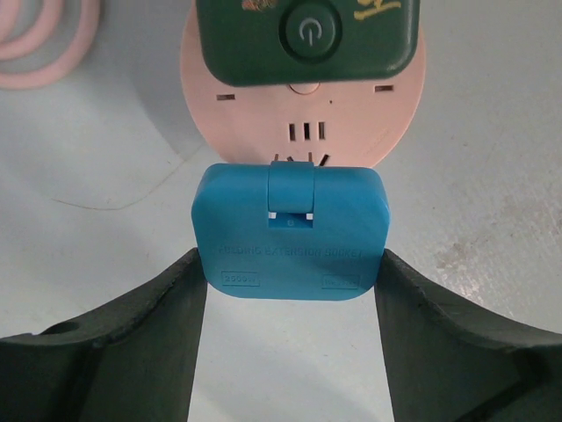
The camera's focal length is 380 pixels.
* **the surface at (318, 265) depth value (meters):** 0.130
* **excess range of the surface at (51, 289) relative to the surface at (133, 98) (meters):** 0.048
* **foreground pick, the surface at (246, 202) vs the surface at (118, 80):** surface at (246, 202)
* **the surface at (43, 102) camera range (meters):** 0.189
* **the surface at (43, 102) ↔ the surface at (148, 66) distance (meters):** 0.056
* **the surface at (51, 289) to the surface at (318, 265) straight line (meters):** 0.188
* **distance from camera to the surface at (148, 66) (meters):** 0.181
